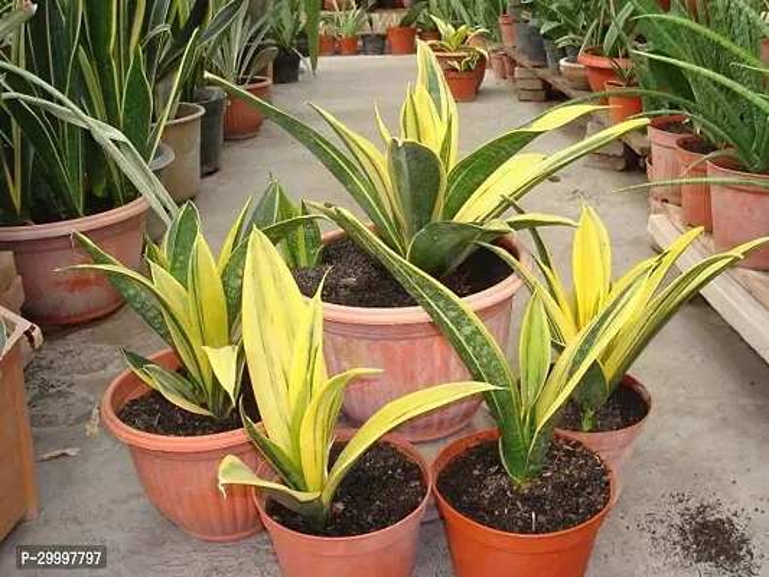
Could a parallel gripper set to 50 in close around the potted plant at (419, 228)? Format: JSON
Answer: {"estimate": true}
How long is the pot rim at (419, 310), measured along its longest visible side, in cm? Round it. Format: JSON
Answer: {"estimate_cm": 30}
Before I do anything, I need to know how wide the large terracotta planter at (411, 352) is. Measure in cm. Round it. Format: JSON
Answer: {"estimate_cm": 33}
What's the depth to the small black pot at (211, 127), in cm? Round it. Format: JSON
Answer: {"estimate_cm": 364}
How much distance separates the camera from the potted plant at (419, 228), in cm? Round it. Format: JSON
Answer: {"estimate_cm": 189}
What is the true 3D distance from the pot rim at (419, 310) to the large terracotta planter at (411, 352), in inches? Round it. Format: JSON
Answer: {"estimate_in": 3}
